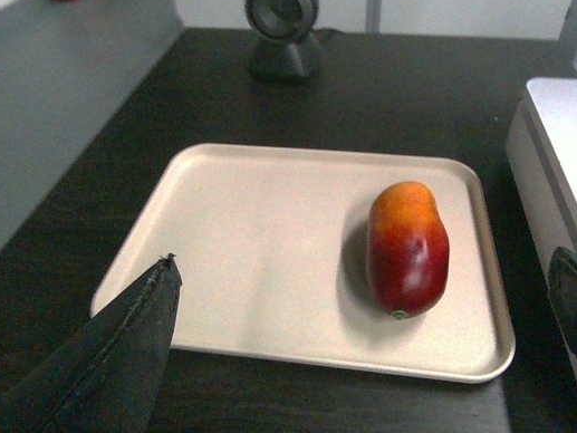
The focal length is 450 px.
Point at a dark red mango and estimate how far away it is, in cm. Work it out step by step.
Position in the image: (407, 249)
Edges: (367, 249), (449, 249)
Apparent size = 449 - 367 = 82 px
True size ≈ 5.8 cm
Depth = focal length · true size / apparent size = 450 · 5.8 / 82 = 31.8 cm
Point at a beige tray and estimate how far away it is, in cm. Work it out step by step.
Position in the image: (256, 233)
Edges: (130, 234), (500, 275)
Apparent size = √((500 - 130)² + (275 - 234)²) = 372 px
True size ≈ 30.5 cm
Depth = focal length · true size / apparent size = 450 · 30.5 / 372 = 36.9 cm
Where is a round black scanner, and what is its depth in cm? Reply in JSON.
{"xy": [282, 21], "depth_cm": 54.8}
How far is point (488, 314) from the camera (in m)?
0.326
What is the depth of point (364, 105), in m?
0.538
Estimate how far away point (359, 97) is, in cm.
55.0
